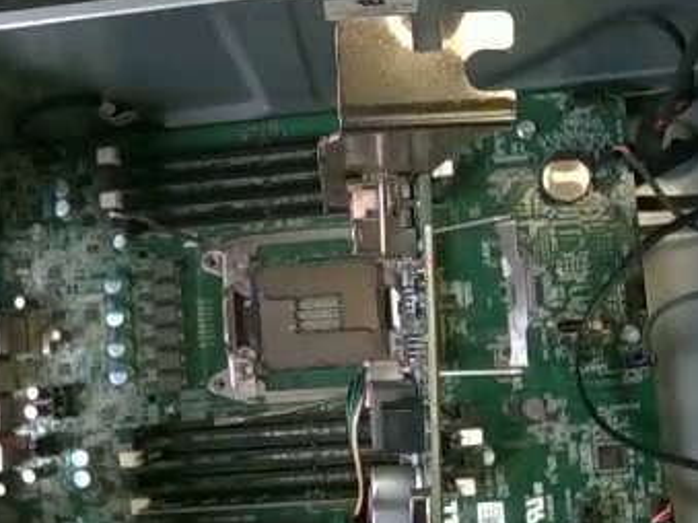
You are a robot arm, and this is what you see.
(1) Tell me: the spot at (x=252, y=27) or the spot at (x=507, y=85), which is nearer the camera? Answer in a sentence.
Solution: The spot at (x=252, y=27) is closest.
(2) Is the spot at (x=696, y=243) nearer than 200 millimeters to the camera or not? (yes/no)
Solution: No.
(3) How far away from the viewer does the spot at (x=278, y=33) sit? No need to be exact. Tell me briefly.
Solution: Around 277 millimeters.
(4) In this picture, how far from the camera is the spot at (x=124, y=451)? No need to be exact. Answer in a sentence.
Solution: The depth is 363 millimeters.
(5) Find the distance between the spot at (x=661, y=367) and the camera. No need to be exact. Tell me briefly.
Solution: Somewhere near 365 millimeters.
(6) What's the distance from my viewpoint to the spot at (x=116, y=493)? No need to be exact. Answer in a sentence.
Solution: That's 362 millimeters.
